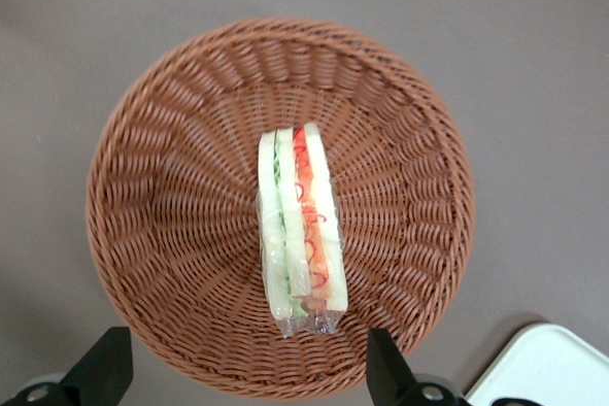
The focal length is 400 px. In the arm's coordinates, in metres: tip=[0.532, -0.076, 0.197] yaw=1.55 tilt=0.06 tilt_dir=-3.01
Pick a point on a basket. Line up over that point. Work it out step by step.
Basket: pixel (172, 224)
Going straight down, the gripper lands at: (262, 280)
Error right in the picture ≈ -0.083 m
Error up in the picture ≈ 0.018 m
Picture right, in the arm's axes = (cos(yaw), sin(yaw)) = (cos(1.55), sin(1.55)) = (0.021, 1.000)
Picture up, in the arm's axes = (-sin(yaw), cos(yaw)) = (-1.000, 0.021)
Move = error right × picture right + error up × picture up = -0.083 × (0.021, 1.000) + 0.018 × (-1.000, 0.021) = (-0.020, -0.083) m
New position = tip + move = (0.532, -0.076) + (-0.020, -0.083) = (0.512, -0.159) m
Length of the move = √((-0.020)² + (-0.083)²) = 0.085 m
Lined up before the move (within 0.02 m)? 0.085 ≥ 0.02, so no
